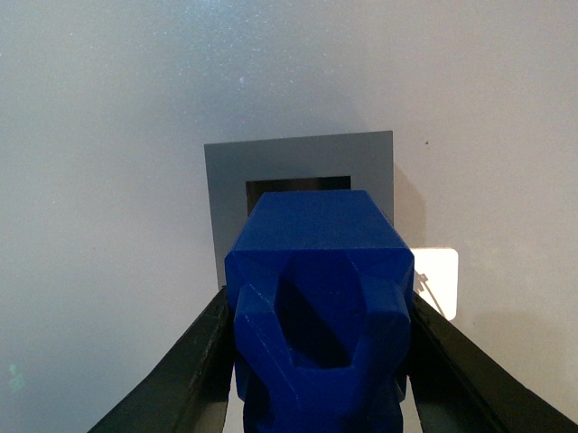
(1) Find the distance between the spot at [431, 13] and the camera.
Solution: 0.224 m
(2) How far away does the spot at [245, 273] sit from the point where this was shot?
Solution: 0.082 m
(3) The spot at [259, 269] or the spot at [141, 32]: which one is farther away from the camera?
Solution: the spot at [141, 32]
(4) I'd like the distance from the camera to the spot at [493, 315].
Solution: 0.247 m
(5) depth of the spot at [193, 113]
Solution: 0.256 m
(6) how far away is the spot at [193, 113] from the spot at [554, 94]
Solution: 0.235 m
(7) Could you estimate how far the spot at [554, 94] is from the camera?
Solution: 0.221 m
